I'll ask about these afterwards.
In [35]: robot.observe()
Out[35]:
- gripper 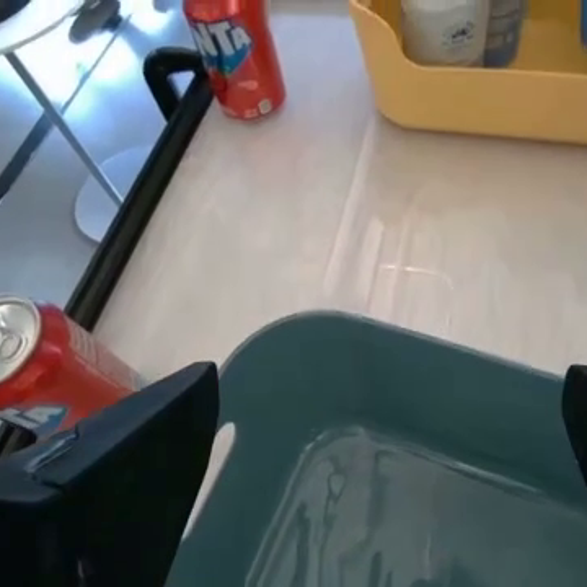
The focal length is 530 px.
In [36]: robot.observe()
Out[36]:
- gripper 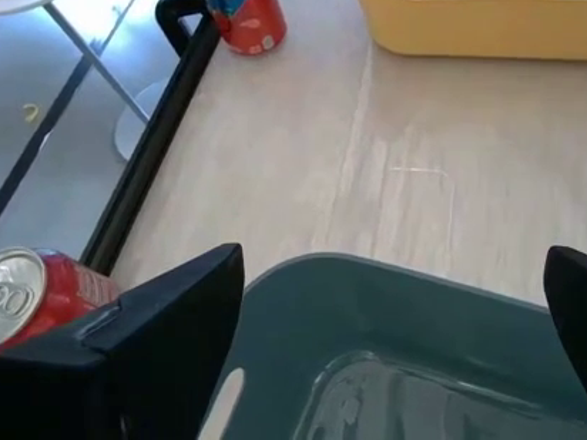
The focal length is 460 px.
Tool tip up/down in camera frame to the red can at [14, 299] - Down.
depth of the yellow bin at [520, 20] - 36.2 centimetres.
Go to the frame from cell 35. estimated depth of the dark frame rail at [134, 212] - 46.1 centimetres.
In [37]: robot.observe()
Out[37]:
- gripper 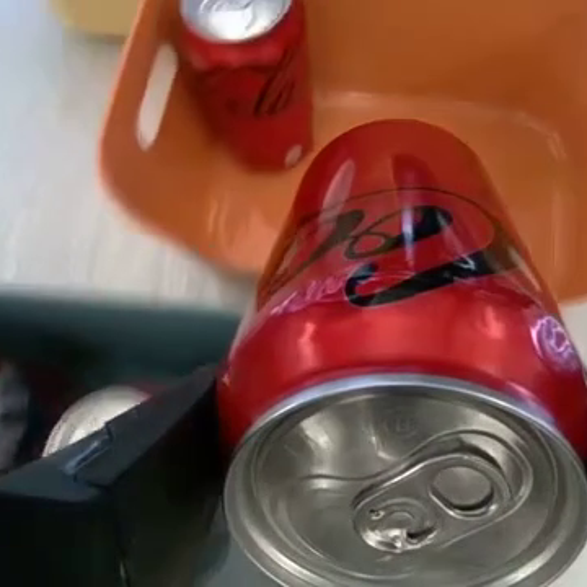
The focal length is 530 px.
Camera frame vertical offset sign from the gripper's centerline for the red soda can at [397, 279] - Up.
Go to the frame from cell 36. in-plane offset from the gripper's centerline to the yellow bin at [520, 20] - 13.2 centimetres to the right and 5.6 centimetres up.
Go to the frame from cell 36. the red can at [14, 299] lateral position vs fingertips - 18.0 centimetres to the left.
